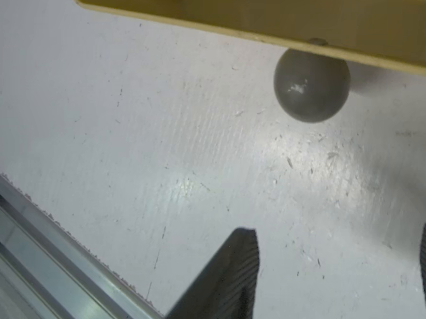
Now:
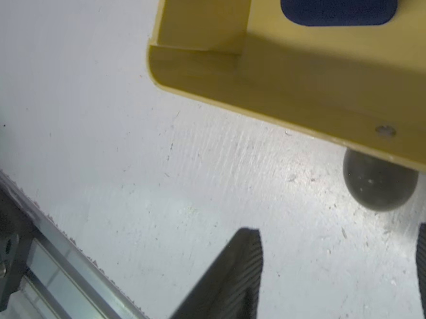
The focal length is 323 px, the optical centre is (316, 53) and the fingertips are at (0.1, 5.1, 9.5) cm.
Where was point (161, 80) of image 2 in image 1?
out of view
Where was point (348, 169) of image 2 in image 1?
[279, 78]
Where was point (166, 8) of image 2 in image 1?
out of view
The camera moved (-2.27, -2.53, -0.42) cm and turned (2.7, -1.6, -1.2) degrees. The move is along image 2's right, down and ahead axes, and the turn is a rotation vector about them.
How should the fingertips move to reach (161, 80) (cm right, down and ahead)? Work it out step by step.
In image 1: out of view, so can't triangulate
Depth ≈ 13.2 cm
Right of the camera = (x - centre x) × depth / focal length = (161 - 316) × 13.2 / 323 = -6.3 cm
Down from the camera = (y - centre y) × depth / focal length = (80 - 53) × 13.2 / 323 = 1.1 cm
Offset = (right, down, depth) - fingertips = (-6.3, 1.1, 13.2) - (0.1, 5.1, 9.5) = (-6.4, -4.0, 3.7) cm
Between the fingers? no
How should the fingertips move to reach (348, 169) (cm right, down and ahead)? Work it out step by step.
In image 1: (279, 78)
Lens distortion: small, but non-square pixels can throw off triangulation
Depth ≈ 11.9 cm
Right of the camera ≈ 1.2 cm
Down from the camera ≈ 4.0 cm
Offset = (right, down, depth) - fingertips = (1.2, 4.0, 11.9) - (0.1, 5.1, 9.5) = (1.1, -1.1, 2.4) cm
Between the fingers? no
